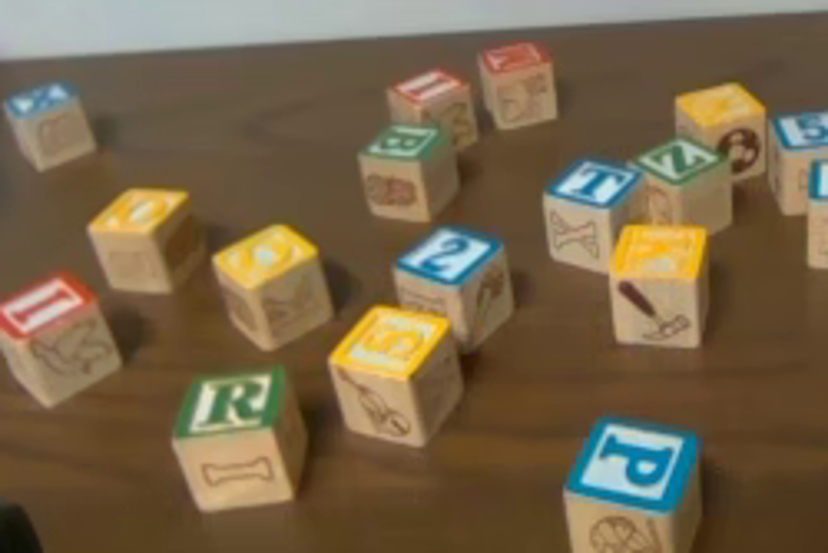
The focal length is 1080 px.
If a tool sweeps the green-faced cube @ (240,438) leftward in the camera image, does the green-faced cube @ (240,438) get closer to the yellow-faced cube @ (395,359)?
No.
Imagine looking back at the camera from the far side of the scene. Would the yellow-faced cube @ (395,359) be on your left or right compared to the green-faced cube @ (240,438)?
Left.
